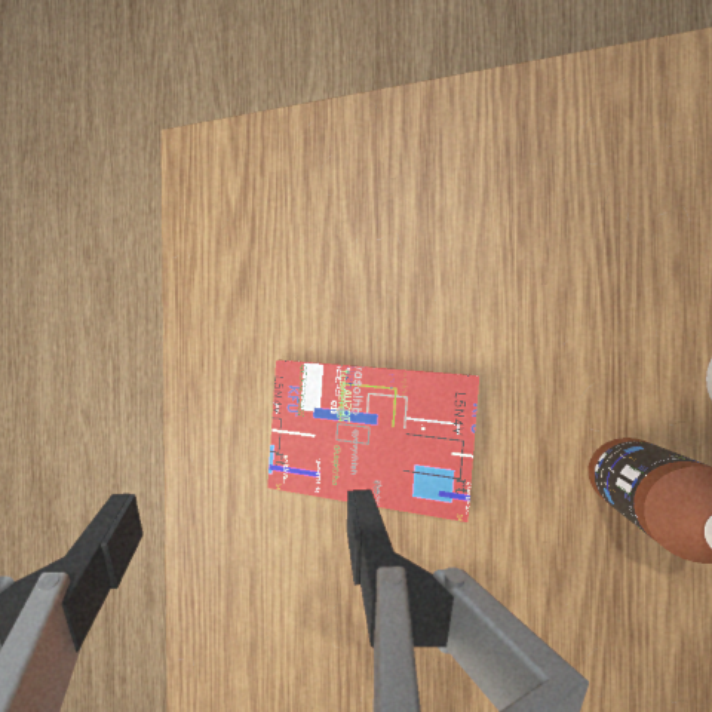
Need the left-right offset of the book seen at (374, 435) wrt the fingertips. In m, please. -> Right 0.093 m.
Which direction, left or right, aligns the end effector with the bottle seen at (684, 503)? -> Right.
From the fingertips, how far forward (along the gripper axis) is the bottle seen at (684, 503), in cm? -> 10.5 cm.
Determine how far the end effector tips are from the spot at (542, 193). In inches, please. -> 16.0 in.
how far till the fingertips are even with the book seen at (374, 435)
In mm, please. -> 252 mm.
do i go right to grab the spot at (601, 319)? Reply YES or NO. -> YES.
